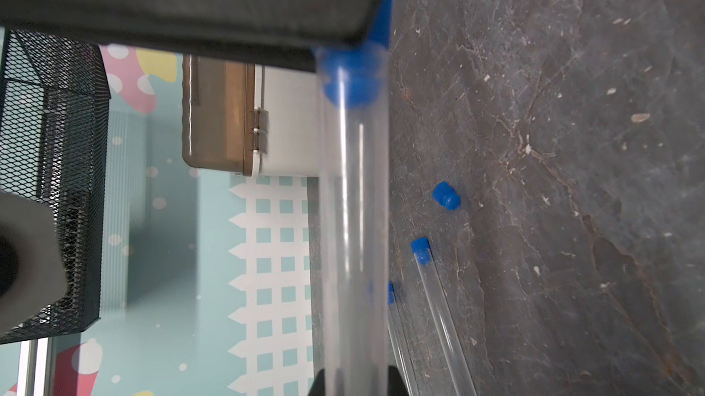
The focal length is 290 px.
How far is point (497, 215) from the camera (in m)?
0.202
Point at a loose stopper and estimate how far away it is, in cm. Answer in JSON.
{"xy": [446, 196], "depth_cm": 23.6}
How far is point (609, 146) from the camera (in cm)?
14.5
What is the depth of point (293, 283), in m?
0.630
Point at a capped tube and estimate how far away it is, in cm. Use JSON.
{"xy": [449, 349], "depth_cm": 24.1}
